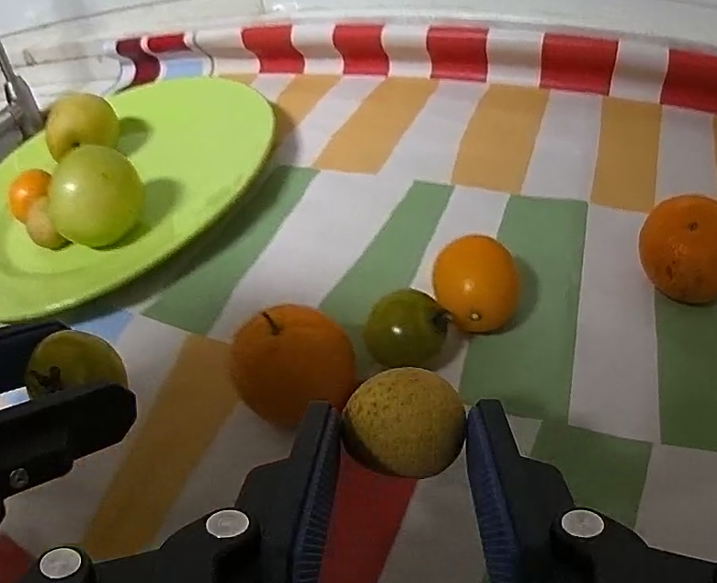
Tell me how far into the scene the yellow pear located at column 404, row 420 sits, measured from the camera.
4.5 inches
What is the range offset of the spot at pixel column 666, row 427 behind the spot at pixel column 82, row 355?
1.0 inches
Say how far the yellow pear located at column 404, row 420 is from the spot at pixel column 67, row 232.
8.4 inches
Report the point-to-point distance between the spot at pixel column 448, row 348 and the spot at pixel column 128, row 24.
16.2 inches
depth from camera for the spot at pixel column 358, row 298
8.8 inches
Which of the two, the spot at pixel column 410, row 65 or the spot at pixel column 67, row 232, is further from the camera?
the spot at pixel column 410, row 65
How far from the spot at pixel column 358, row 298 is the spot at pixel column 410, row 65?
7.7 inches
